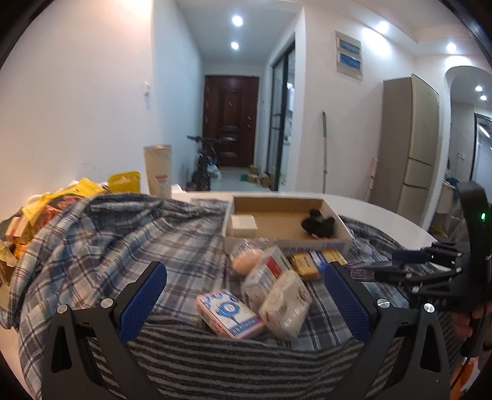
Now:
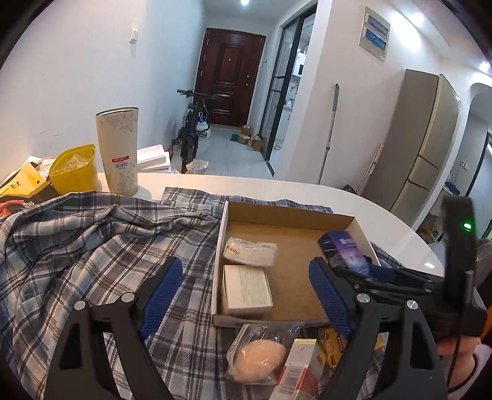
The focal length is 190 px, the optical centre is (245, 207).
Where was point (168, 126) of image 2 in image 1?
[181, 171]
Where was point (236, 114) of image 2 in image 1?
[243, 156]
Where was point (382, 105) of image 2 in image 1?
[368, 121]
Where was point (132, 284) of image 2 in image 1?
[173, 239]
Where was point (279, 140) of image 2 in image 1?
[284, 175]
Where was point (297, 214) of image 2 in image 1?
[281, 202]
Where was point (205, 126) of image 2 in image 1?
[215, 168]
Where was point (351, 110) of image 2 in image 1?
[340, 133]
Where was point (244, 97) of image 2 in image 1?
[249, 138]
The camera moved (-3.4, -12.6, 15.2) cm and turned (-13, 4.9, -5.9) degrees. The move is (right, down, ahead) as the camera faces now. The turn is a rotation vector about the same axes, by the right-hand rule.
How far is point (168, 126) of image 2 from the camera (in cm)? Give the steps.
Match in image 1: (181, 171)
Lens distortion: too large to triangulate
Depth by eye ≈ 206.4 cm
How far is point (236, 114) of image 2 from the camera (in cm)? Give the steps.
Match in image 1: (243, 156)
Lens distortion: too large to triangulate
Depth by eye ≈ 365.1 cm
